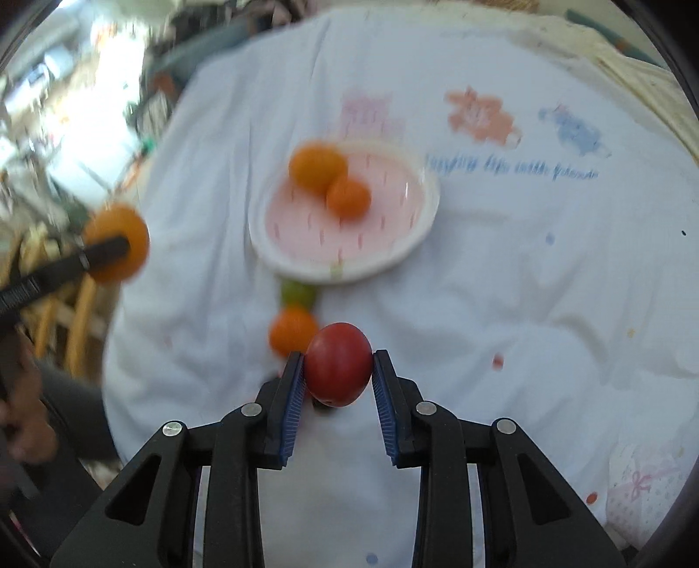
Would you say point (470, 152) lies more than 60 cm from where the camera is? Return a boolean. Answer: false
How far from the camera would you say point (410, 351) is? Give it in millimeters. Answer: Roughly 202 mm.
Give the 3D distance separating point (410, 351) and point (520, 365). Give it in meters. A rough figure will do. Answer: Best guess: 0.09 m.
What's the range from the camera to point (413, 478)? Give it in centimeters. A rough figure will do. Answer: It's 15 cm away.
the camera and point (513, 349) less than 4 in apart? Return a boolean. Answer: false
